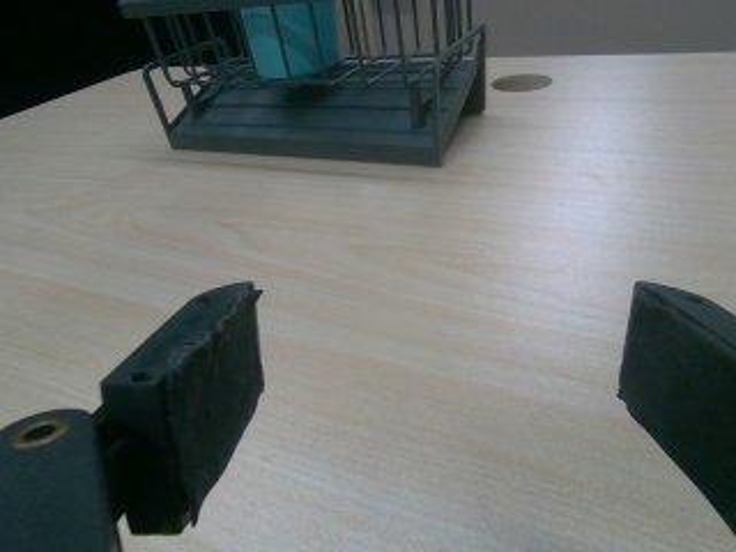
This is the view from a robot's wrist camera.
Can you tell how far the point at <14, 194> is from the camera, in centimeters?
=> Close to 37cm.
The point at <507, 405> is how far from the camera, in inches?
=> I'd estimate 6in.
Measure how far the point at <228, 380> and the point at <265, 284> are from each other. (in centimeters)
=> Roughly 15cm in a straight line.
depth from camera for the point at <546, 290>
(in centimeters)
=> The depth is 20cm.
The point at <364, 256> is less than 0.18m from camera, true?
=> No
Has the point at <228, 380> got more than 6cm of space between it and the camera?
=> Yes
